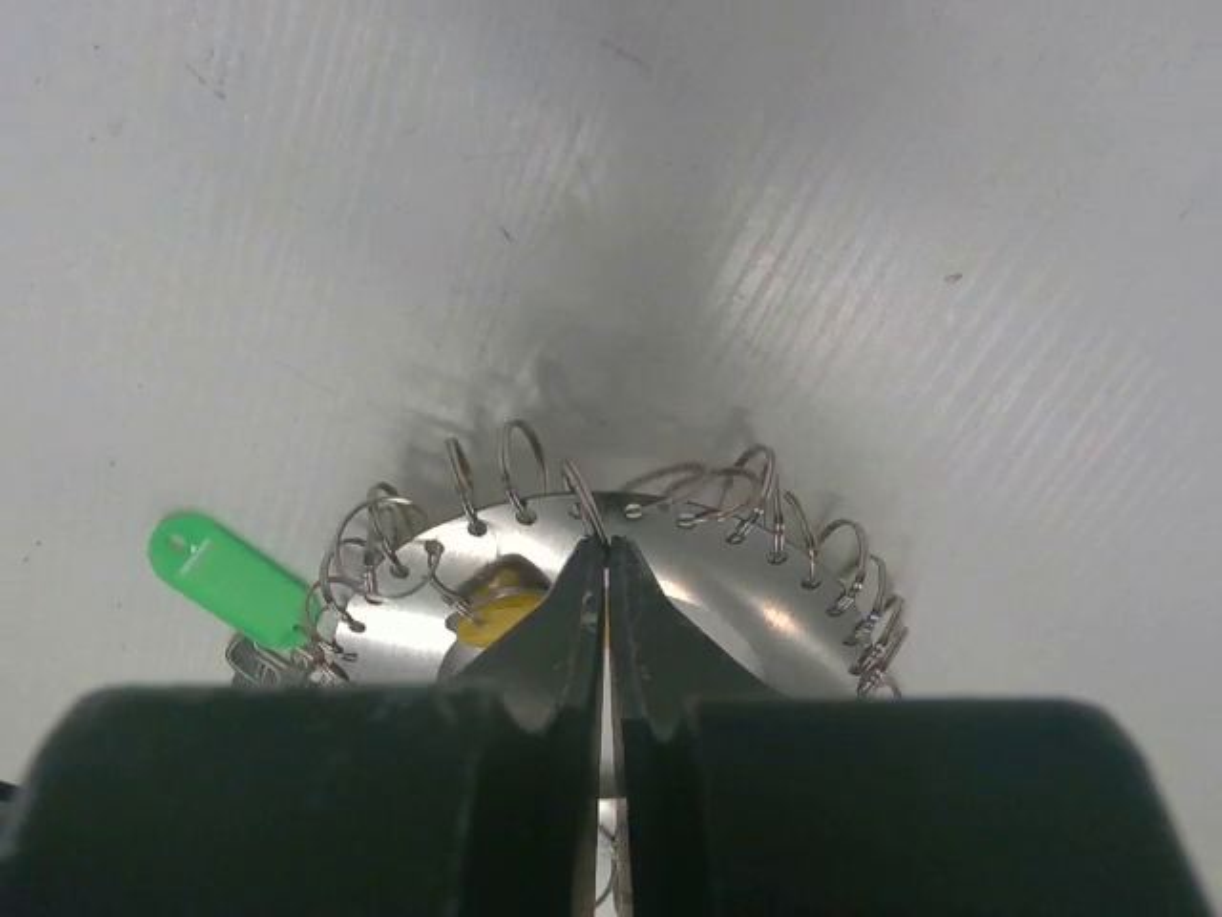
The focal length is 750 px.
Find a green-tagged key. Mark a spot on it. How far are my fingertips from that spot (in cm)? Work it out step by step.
Where the fingertips would meet: at (606, 556), depth ≈ 14.9 cm
Green-tagged key: at (197, 554), depth ≈ 19.7 cm
Ahead = object depth - fingertip depth = 19.7 - 14.9 = 4.8 cm
Right of the fingertips ≈ -10.9 cm
Down from the fingertips ≈ 0.5 cm
Total distance = √(ahead² + right² + down²) = √(4.8² + (-10.9)² + 0.5²) = 11.9 cm
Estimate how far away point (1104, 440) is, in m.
0.178
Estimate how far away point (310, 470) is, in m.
0.189
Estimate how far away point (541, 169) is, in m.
0.159
